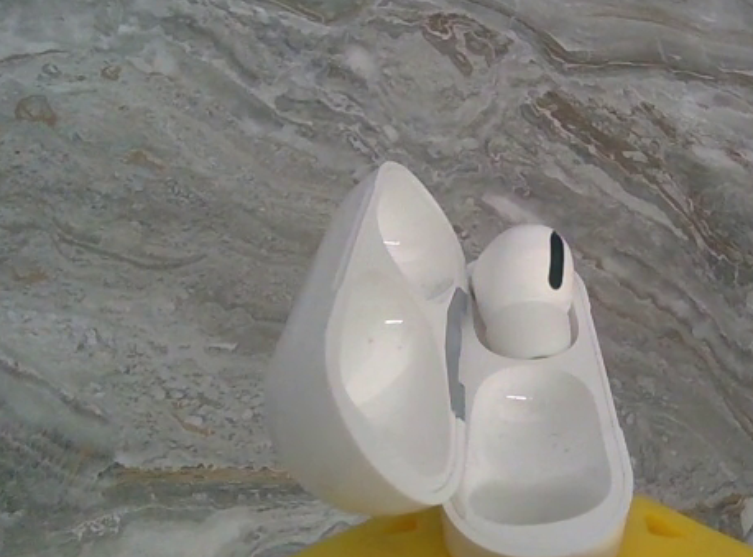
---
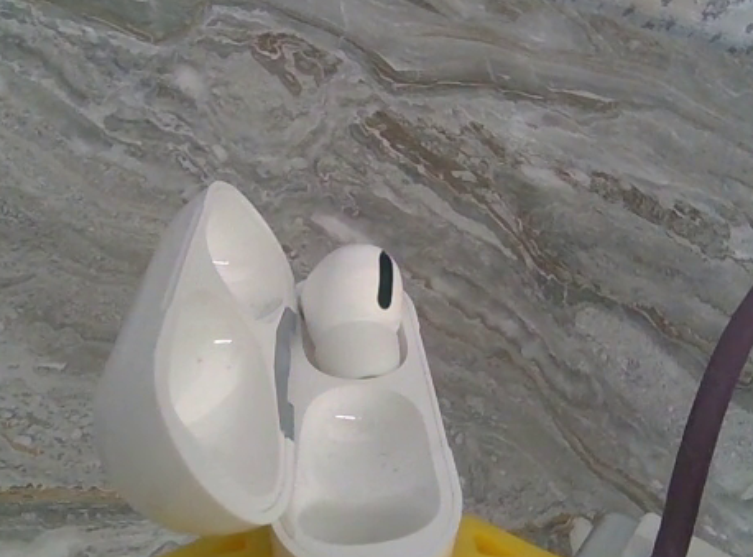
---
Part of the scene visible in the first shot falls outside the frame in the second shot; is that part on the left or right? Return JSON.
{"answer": "left"}

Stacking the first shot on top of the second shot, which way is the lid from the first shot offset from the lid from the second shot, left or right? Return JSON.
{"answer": "right"}

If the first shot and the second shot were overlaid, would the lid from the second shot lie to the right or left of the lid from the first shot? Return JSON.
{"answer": "left"}

